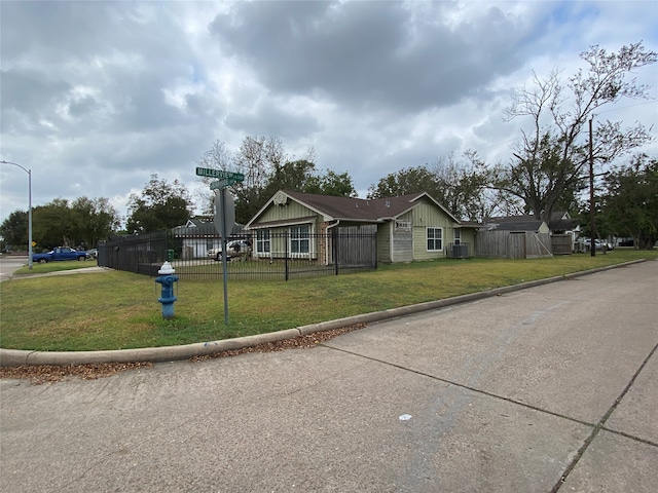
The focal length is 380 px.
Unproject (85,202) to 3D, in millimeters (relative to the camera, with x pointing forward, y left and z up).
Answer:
(69562, 44940, 8076)

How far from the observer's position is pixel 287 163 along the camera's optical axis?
43.8 metres

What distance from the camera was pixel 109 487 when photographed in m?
2.54

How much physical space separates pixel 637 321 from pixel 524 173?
3406cm

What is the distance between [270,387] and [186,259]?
64.3 feet

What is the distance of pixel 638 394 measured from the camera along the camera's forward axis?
3762 mm

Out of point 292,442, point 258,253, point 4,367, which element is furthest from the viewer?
point 258,253

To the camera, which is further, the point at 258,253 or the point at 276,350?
the point at 258,253

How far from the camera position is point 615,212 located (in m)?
43.0

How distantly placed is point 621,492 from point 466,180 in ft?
145

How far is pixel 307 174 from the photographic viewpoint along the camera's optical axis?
153 feet

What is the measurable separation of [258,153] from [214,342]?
128ft

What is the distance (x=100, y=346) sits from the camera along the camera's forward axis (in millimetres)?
5332

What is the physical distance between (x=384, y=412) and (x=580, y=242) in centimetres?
4281

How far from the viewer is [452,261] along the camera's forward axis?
76.0ft

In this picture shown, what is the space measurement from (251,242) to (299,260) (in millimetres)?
6153

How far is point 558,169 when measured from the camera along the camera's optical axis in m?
34.4

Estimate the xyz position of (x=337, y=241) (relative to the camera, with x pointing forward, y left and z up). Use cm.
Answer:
(1511, -35, 19)

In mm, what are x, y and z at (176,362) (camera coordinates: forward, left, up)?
(5117, 2076, -1573)

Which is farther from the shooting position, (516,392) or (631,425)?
(516,392)

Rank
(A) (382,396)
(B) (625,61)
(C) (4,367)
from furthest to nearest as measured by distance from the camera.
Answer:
(B) (625,61) → (C) (4,367) → (A) (382,396)

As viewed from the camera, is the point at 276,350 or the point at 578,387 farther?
the point at 276,350

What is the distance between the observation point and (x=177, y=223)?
5778 centimetres
